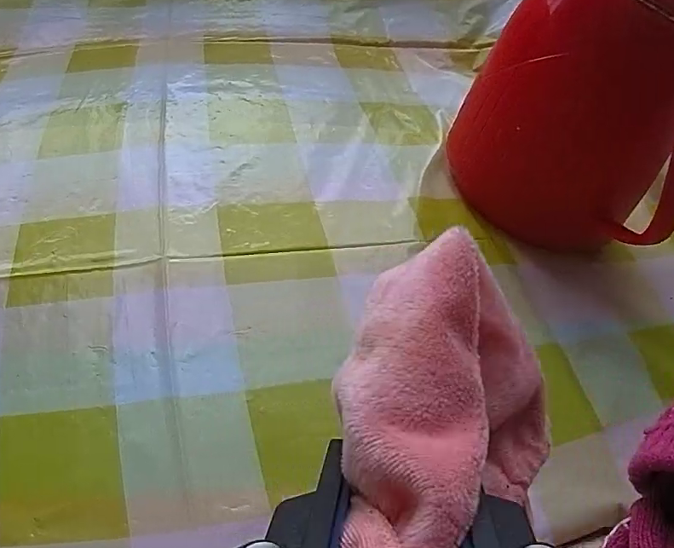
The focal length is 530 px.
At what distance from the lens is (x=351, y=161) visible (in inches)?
13.05

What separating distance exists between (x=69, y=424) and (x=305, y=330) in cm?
11.5

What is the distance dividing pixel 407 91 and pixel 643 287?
23.9cm

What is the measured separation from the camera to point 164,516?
0.175 meters

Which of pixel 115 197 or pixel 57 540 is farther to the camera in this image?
pixel 115 197

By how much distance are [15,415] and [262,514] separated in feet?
0.369

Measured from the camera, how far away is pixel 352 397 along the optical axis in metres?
0.100

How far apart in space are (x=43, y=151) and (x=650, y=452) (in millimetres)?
352

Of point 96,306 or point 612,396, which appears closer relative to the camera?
point 96,306

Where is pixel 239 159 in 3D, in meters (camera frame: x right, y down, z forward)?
(-0.060, -0.070, 0.312)

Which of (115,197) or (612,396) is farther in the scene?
(115,197)

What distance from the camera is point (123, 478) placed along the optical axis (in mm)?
181

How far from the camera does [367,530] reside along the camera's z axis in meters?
0.085

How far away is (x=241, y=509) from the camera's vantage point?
0.183m

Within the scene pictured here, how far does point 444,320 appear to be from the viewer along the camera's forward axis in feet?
0.355

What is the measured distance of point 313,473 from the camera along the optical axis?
0.198 metres

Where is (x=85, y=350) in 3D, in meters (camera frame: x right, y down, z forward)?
(-0.112, 0.031, 0.212)
